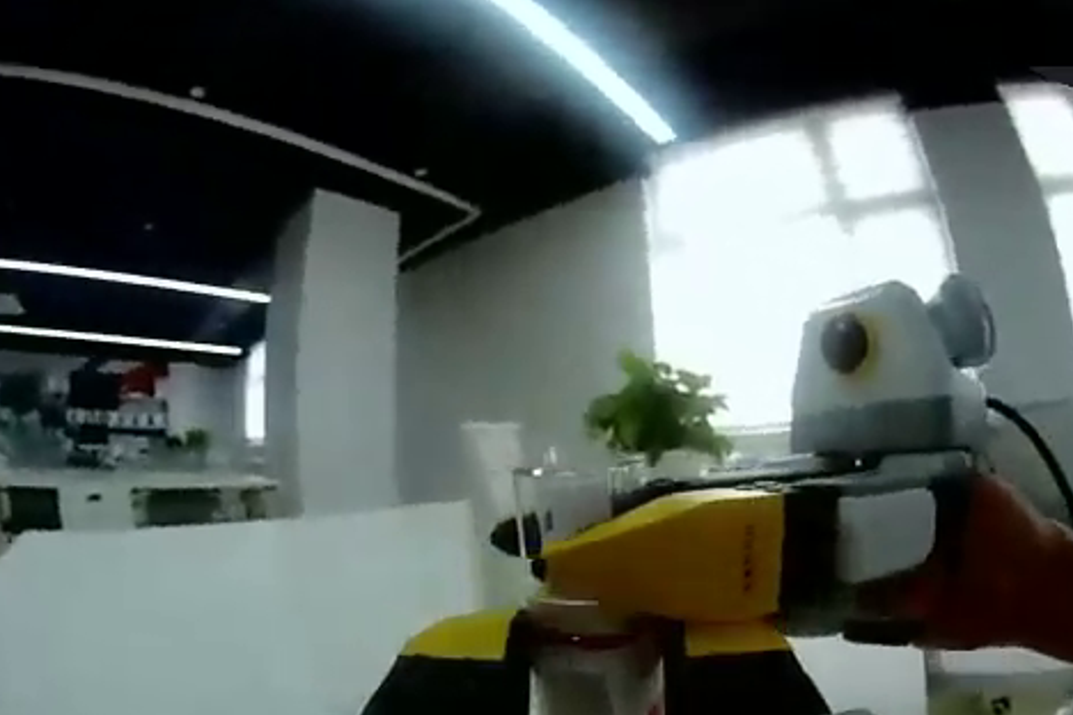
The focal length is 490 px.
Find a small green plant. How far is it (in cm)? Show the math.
Position in the image: (661, 409)
Edge pixels: (603, 395), (719, 433)
Span in pixels = √((719 - 603)² + (433 - 395)²) = 122 px
Physical span ≈ 30.2 cm
Distance = focal length · physical span / span in pixels = 490 · 30.2 / 122 = 121.3 cm
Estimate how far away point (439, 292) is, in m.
3.697
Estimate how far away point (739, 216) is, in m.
2.590
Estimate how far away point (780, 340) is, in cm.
243.5
